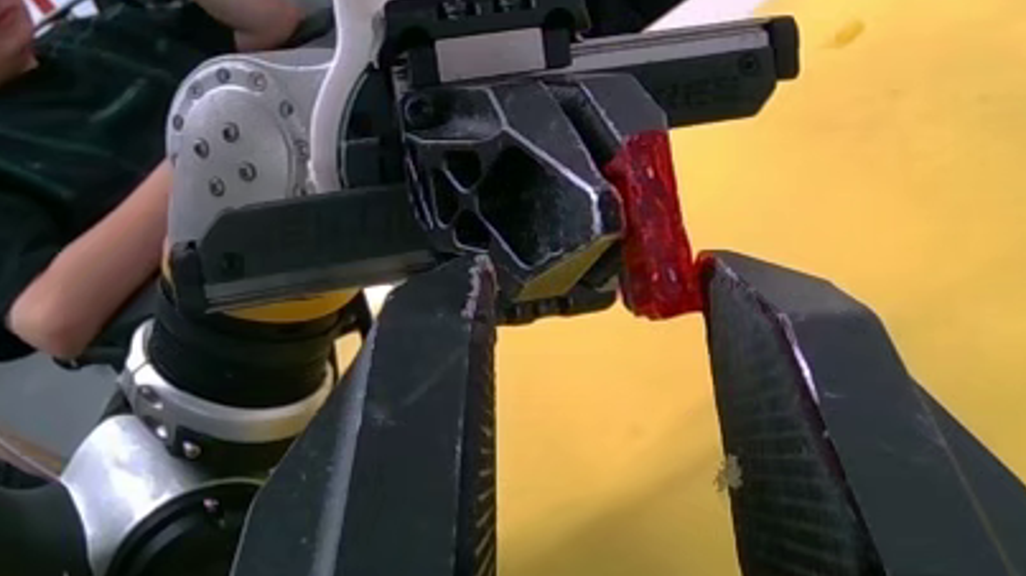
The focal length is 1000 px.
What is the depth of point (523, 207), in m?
0.131
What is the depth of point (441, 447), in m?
0.066
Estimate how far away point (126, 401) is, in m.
0.325
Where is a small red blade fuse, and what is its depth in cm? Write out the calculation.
Pixel: (655, 228)
Edge pixels: (640, 134), (665, 318)
Span in the image = sqrt((665 - 640)^2 + (318 - 134)^2) = 186 px
True span: about 2.0 cm
Depth = focal length * true span / span in the image = 1000 * 2.0 / 186 = 10.8 cm
